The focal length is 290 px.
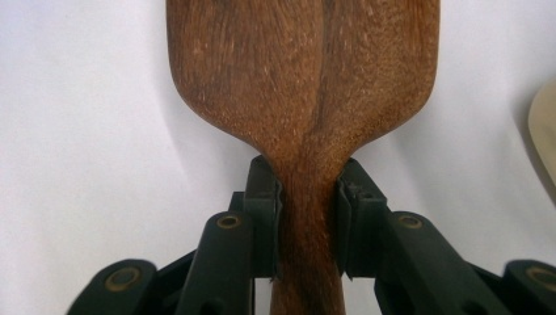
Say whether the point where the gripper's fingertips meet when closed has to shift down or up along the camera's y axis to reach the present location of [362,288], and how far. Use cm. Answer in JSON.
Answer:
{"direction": "down", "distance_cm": 4.0}

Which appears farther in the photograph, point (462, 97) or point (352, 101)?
point (462, 97)

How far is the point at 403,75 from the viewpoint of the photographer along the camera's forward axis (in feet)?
0.227

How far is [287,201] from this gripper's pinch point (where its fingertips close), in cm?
4.0

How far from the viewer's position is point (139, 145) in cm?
11.1

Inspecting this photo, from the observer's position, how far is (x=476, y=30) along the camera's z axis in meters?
0.120

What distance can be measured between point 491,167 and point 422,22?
7.9 cm

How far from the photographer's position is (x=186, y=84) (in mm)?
69

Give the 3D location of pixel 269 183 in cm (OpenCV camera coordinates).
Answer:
(-0.2, 0.6, 7.3)

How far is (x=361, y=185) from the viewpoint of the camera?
7.3 centimetres

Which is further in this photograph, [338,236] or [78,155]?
[78,155]

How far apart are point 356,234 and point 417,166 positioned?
0.198ft

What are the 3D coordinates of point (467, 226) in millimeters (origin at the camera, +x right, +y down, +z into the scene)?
(76, 27, 112)

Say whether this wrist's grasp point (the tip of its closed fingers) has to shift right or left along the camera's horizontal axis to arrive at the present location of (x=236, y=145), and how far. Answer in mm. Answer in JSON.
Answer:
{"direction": "left", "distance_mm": 25}

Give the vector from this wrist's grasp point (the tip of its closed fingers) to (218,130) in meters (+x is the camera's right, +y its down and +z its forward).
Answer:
(-0.032, -0.019, 0.000)

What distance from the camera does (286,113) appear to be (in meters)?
0.067

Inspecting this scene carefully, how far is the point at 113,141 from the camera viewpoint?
0.364 feet

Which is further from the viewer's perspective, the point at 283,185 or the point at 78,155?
the point at 78,155

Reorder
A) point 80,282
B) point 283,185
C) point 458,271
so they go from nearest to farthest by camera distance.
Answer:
point 458,271 → point 283,185 → point 80,282

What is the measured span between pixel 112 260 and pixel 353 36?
113 millimetres

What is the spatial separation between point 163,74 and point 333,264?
0.095 metres

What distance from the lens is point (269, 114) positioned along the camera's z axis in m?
0.068

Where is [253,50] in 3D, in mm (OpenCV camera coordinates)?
(-5, -25, 67)

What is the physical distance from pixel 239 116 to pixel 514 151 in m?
0.117

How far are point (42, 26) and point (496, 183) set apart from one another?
0.633 feet

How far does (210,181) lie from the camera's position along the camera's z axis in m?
0.111

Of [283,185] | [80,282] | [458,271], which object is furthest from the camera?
[80,282]
